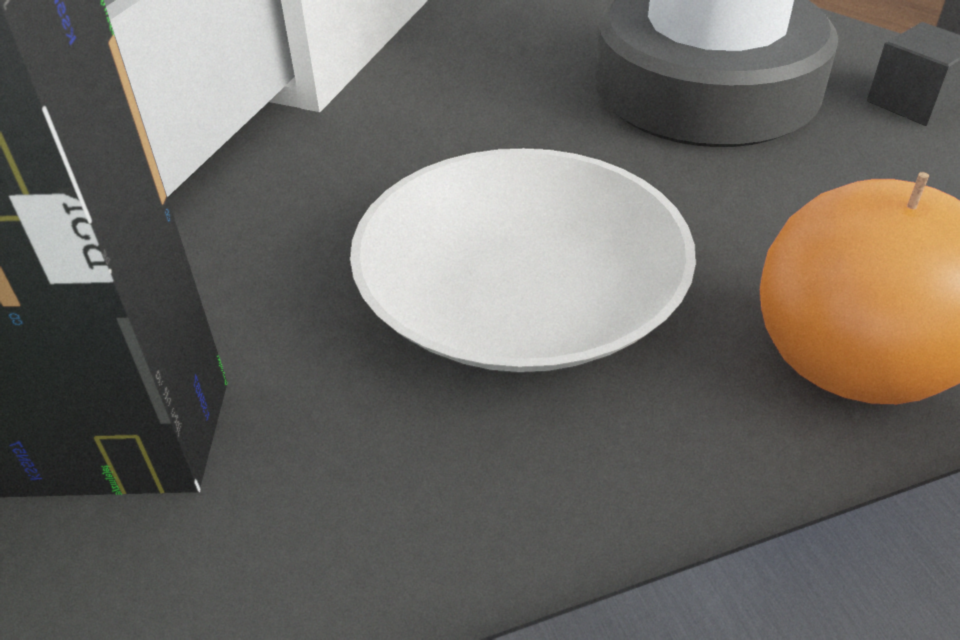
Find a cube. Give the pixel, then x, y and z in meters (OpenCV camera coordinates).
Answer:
(918,74), at (0.185, -0.104, 0.373)

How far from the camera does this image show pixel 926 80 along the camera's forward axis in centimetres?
37.1

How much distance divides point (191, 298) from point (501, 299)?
0.338 ft

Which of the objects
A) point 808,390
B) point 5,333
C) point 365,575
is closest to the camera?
point 5,333

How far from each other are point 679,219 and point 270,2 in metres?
0.20

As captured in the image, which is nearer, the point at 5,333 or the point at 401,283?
the point at 5,333

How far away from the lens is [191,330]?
0.25 metres

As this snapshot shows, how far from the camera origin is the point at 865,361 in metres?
0.24

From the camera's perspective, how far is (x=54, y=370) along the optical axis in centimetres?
21.5

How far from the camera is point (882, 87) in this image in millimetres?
388

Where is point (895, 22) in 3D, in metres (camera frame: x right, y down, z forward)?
(1.084, -0.776, 2.307)

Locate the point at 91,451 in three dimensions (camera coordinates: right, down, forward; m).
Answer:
(-0.104, 0.035, 0.237)

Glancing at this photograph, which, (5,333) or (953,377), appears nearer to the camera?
(5,333)

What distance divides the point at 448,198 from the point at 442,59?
138 mm

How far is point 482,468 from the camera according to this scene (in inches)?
10.03

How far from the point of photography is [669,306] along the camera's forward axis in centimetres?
26.7

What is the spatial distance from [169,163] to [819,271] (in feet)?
0.77

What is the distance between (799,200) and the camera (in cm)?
34.5
